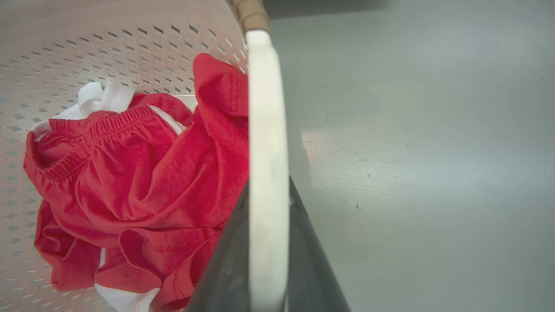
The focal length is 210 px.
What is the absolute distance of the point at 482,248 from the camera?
181mm

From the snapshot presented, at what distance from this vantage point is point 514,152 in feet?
0.59

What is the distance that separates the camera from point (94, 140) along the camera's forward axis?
0.560 ft

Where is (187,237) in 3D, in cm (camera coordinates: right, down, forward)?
(-6.8, 4.9, 16.2)

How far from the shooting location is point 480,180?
184 millimetres

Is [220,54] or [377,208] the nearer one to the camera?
[220,54]

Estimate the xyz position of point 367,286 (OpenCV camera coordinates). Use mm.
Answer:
(83, 106, 198)

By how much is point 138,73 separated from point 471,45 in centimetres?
30.3

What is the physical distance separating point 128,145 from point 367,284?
0.24m

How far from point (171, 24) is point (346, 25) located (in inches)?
6.44

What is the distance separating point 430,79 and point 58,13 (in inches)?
11.27

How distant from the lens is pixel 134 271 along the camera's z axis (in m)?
0.17

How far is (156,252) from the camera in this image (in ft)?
0.52

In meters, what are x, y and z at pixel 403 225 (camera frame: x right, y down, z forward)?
(0.115, 0.048, 0.194)

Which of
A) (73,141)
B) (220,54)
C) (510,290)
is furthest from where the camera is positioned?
(73,141)

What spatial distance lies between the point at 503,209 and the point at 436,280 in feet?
0.28

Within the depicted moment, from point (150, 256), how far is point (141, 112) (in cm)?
11.5

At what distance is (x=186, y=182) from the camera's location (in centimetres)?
16.5

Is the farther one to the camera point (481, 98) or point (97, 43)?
point (481, 98)

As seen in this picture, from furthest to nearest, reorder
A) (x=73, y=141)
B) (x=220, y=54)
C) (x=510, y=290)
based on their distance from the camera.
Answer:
(x=73, y=141), (x=510, y=290), (x=220, y=54)

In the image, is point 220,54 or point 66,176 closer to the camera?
point 220,54

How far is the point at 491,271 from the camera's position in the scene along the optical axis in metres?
0.18

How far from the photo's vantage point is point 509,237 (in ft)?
0.58
